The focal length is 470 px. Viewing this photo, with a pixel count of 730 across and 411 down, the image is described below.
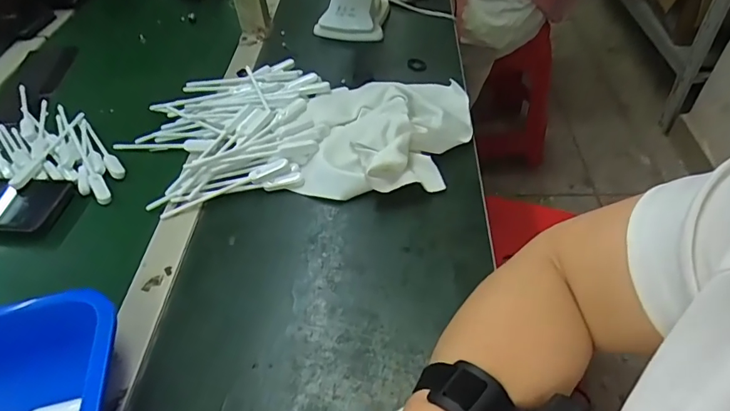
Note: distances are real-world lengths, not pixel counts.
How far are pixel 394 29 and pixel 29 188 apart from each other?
0.571 meters

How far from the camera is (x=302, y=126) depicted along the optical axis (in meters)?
0.546

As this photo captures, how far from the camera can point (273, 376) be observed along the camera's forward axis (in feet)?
1.216

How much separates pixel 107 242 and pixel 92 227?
0.033m

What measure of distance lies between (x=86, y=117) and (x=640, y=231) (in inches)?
26.01

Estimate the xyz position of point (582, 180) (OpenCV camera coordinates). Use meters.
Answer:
(0.702, -0.082, 1.509)

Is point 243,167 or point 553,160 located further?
point 553,160

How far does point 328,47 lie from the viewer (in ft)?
2.392

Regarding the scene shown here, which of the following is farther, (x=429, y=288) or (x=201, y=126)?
(x=201, y=126)

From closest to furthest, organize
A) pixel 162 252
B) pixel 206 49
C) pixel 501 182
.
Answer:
pixel 162 252, pixel 206 49, pixel 501 182

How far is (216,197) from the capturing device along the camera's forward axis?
19.86 inches

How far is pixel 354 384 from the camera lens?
1.183 feet

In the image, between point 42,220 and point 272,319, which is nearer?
point 272,319

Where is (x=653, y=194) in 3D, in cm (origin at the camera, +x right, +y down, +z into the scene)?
(17.9, -0.7, 29.1)

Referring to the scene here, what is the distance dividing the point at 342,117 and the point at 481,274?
0.848ft

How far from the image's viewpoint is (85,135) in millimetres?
605

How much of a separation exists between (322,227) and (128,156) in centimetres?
28.2

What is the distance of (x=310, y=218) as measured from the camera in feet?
1.580

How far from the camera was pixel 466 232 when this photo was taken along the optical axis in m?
0.445

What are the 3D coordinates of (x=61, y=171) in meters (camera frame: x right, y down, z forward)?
(-0.361, -0.041, 0.555)

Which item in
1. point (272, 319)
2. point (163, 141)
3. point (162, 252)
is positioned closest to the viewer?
point (272, 319)

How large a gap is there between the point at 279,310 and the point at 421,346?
125 millimetres

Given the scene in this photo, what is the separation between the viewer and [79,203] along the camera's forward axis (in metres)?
0.524
